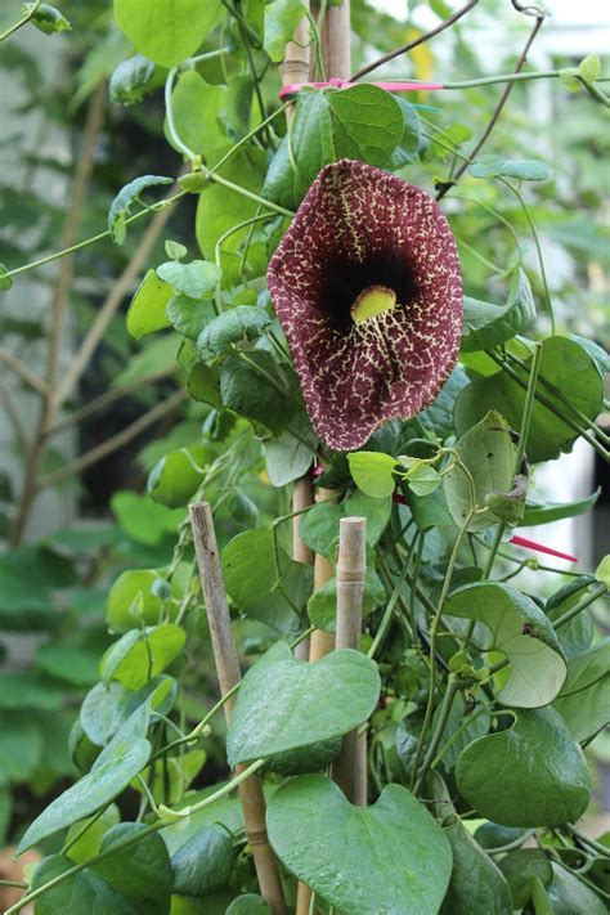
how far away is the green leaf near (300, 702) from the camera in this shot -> 592 millimeters
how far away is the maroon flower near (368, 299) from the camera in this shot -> 664 millimeters
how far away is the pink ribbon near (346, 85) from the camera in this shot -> 681 millimeters
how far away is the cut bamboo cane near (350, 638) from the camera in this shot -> 636 millimeters
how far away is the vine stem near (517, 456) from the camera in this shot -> 635 millimeters
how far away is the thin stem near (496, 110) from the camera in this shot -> 735 millimeters
